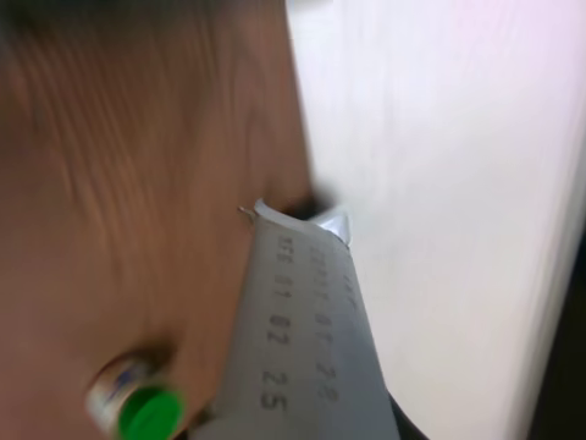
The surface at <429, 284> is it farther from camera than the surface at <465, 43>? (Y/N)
Y

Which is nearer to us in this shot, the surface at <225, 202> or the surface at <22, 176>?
surface at <22, 176>

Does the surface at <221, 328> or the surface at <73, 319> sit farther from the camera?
surface at <221, 328>

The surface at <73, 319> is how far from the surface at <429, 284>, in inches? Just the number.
19.6

